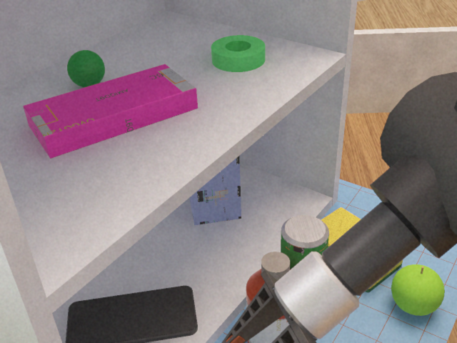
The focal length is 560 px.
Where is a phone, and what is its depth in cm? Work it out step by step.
Position in the image: (133, 317)
Edges: (66, 328), (195, 309)
Size in pixels = √((195 - 66)² + (328 - 309)²) = 130 px
Physical size ≈ 15.2 cm
Depth = focal length · physical size / size in pixels = 560 · 15.2 / 130 = 65.5 cm
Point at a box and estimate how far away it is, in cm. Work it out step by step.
Position in the image: (109, 109)
Edges: (33, 133), (187, 81)
Size in pixels = √((187 - 33)² + (133 - 81)²) = 163 px
Physical size ≈ 16.7 cm
Depth = focal length · physical size / size in pixels = 560 · 16.7 / 163 = 57.4 cm
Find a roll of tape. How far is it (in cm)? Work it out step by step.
Position in the image: (238, 59)
Edges: (211, 53), (265, 53)
Size in pixels = 265 - 211 = 54 px
Physical size ≈ 6.5 cm
Depth = focal length · physical size / size in pixels = 560 · 6.5 / 54 = 67.4 cm
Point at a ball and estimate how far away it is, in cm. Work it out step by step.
Position in the image: (86, 68)
Edges: (67, 68), (104, 68)
Size in pixels = 104 - 67 = 37 px
Physical size ≈ 4.1 cm
Depth = focal length · physical size / size in pixels = 560 · 4.1 / 37 = 62.1 cm
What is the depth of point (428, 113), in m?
0.419
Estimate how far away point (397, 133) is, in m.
0.440
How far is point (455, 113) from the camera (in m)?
0.405
